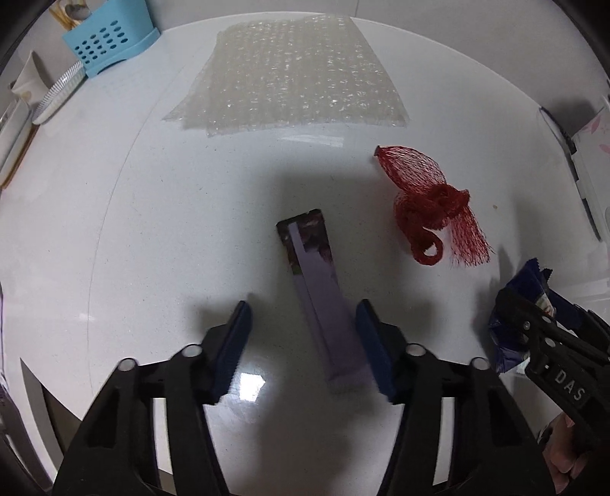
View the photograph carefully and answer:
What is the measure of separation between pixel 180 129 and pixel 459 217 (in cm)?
22.1

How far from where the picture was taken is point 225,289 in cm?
12.9

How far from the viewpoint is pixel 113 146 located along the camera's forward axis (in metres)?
0.153

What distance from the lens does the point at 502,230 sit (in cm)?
14.2

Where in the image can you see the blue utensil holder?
[109,42]

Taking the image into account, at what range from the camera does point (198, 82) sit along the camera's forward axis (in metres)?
0.168

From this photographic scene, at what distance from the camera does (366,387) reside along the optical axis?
0.118 m

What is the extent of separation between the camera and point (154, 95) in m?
0.167

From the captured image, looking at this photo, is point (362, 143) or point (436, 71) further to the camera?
point (436, 71)

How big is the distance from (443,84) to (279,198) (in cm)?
23.8

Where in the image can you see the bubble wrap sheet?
[290, 76]

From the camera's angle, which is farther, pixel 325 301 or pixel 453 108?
pixel 453 108

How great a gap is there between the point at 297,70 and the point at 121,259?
0.215 meters

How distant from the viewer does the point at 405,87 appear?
171 mm

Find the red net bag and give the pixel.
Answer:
[429, 208]

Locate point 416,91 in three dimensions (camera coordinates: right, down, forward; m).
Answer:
(0.112, -0.156, 0.171)

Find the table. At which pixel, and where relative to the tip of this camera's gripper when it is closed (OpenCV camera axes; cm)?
[114, 237], offset (-14.0, -4.5, 0.4)

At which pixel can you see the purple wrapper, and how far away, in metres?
(324, 301), 0.125 metres

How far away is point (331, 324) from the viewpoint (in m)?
0.123

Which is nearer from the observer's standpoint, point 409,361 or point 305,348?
point 409,361

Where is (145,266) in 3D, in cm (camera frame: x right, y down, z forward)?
(-10.4, 1.0, 13.0)
